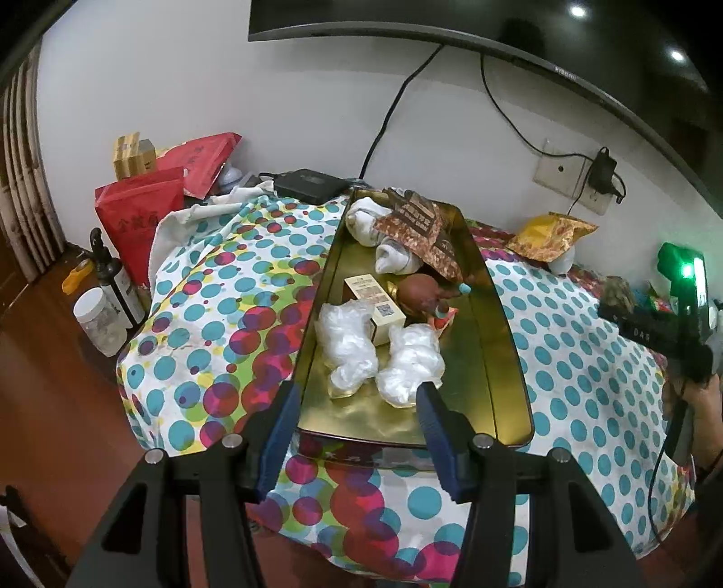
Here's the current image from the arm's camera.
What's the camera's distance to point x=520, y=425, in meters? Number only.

0.155

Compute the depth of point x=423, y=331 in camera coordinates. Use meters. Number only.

0.210

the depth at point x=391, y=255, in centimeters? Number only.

27.9

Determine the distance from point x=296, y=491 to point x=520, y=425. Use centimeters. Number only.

15.8

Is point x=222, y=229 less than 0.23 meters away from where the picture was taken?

Nope

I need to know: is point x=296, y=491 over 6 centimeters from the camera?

Yep

